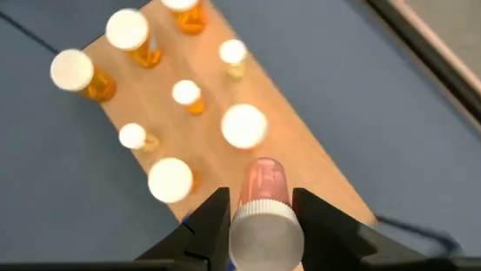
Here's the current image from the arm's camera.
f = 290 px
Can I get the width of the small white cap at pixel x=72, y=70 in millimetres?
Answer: 47
